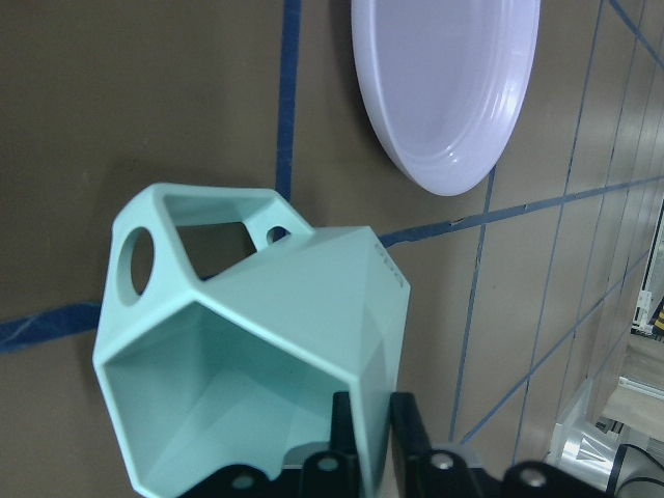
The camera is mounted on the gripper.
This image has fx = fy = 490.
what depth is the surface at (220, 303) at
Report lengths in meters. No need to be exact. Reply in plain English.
The surface at (220, 303) is at a depth of 0.13 m.
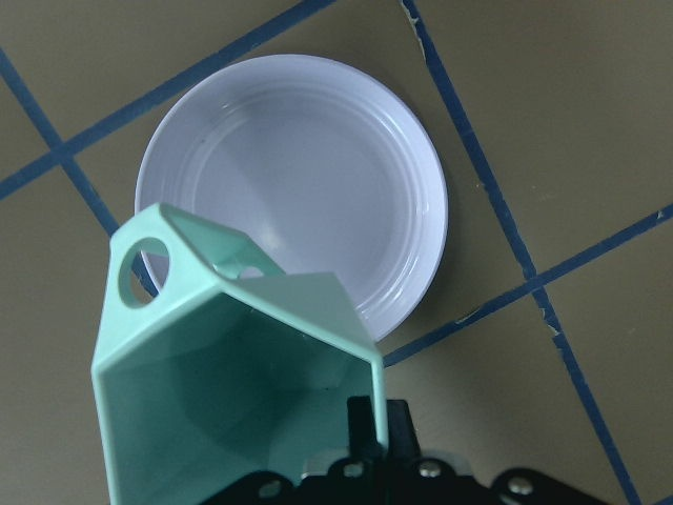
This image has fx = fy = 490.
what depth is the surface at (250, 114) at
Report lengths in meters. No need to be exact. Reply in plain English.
The surface at (250, 114) is at a depth of 0.32 m.
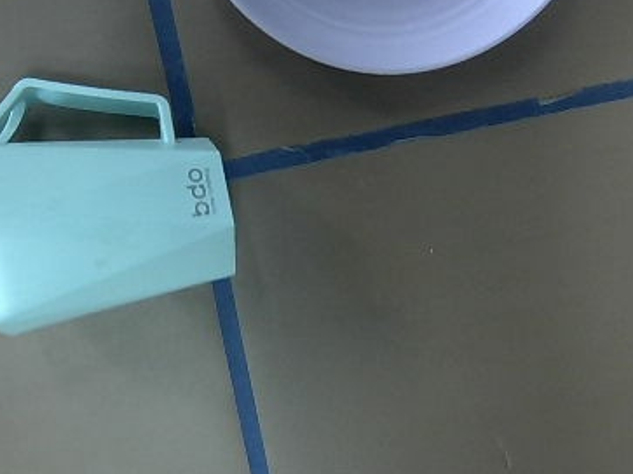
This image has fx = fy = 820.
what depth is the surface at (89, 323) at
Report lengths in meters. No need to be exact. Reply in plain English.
The surface at (89, 323) is at a depth of 0.42 m.
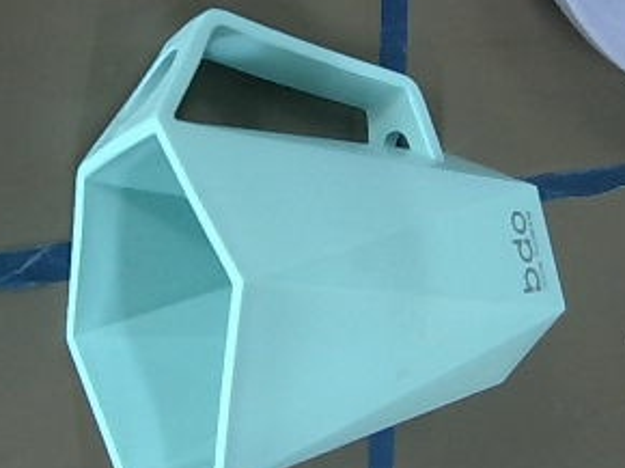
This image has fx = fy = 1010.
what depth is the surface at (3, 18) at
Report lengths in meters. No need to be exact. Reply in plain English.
The surface at (3, 18) is at a depth of 0.24 m.
